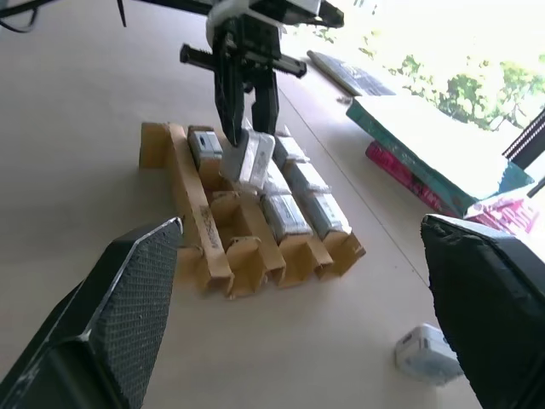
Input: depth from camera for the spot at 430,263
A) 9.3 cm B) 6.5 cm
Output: A)
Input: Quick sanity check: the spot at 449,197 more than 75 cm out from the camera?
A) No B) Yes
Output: A)
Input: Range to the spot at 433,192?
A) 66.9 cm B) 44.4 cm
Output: B)
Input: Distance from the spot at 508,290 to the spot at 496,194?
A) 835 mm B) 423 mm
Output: B)
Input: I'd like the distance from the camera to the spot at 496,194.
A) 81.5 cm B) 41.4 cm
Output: B)
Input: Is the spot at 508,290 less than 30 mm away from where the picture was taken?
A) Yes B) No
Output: B)
